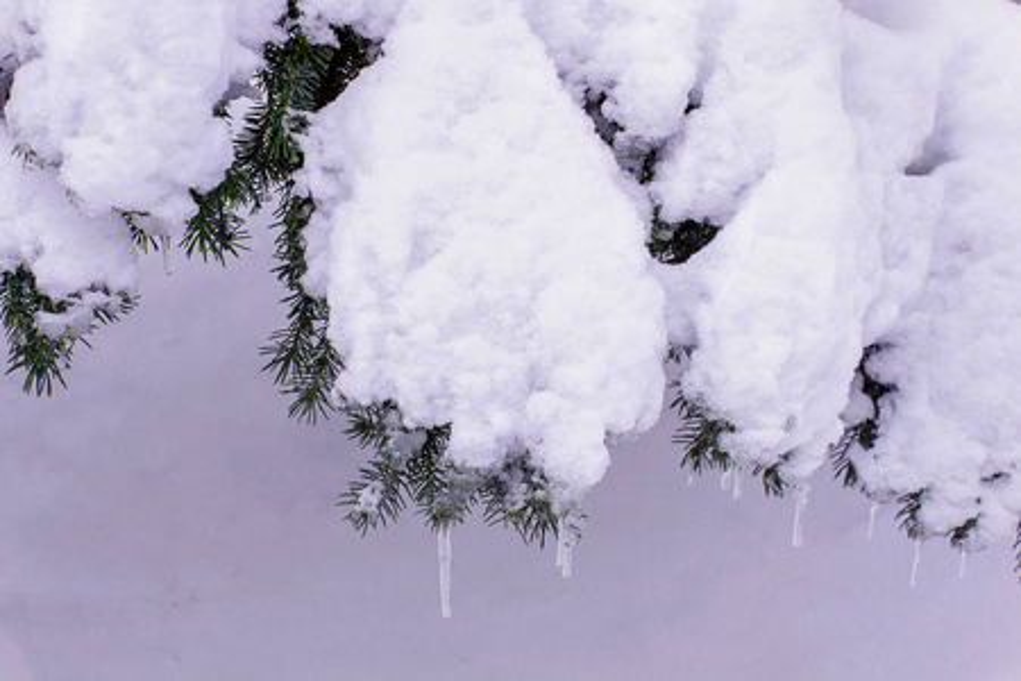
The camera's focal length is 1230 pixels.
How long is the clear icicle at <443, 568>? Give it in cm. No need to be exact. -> At full length, the clear icicle at <443, 568> measures close to 8 centimeters.
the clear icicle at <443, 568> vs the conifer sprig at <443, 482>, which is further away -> Between the conifer sprig at <443, 482> and the clear icicle at <443, 568>, the one that lies farther from the camera is the clear icicle.
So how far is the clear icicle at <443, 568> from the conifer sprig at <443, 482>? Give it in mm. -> The direct distance between the clear icicle at <443, 568> and the conifer sprig at <443, 482> works out to 200 millimeters.
